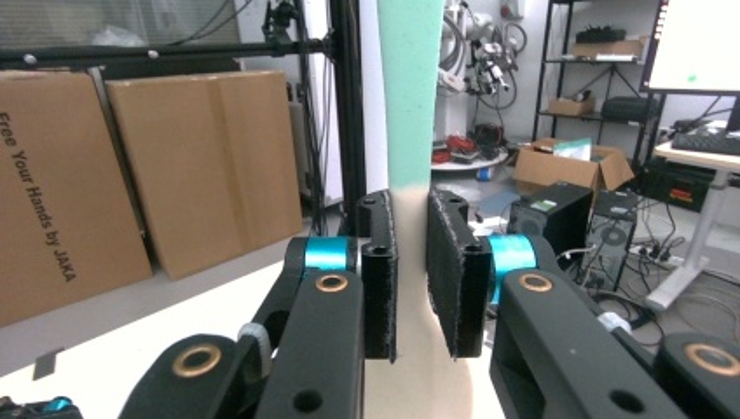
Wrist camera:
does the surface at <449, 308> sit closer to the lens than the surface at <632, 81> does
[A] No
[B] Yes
B
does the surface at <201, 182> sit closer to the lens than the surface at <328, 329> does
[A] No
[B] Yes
A
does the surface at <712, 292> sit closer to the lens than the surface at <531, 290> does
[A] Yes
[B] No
B
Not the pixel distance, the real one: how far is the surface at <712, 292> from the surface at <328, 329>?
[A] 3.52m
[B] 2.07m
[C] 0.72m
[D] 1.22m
B
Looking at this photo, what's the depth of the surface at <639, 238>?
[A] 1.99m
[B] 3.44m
A
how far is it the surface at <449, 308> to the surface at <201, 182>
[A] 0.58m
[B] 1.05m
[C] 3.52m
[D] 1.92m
D
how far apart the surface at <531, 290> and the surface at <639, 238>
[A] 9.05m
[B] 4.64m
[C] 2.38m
C
